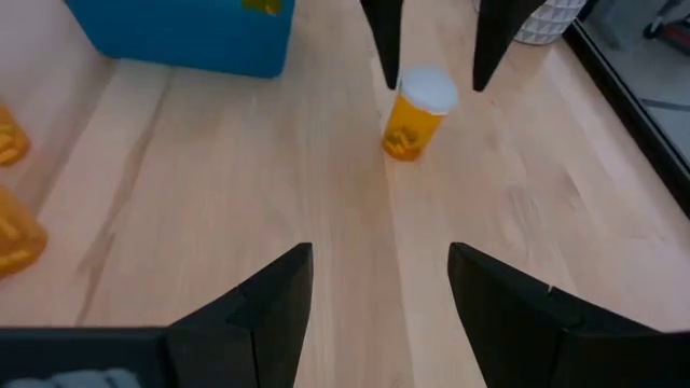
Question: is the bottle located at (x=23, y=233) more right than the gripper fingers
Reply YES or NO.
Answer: NO

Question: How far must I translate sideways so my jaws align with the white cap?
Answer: 1.9 in to the right.

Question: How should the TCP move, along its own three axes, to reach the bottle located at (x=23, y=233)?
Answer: 7.5 in to the left; 1.2 in down; 3.0 in forward.

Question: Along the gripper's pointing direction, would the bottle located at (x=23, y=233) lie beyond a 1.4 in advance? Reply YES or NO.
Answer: YES

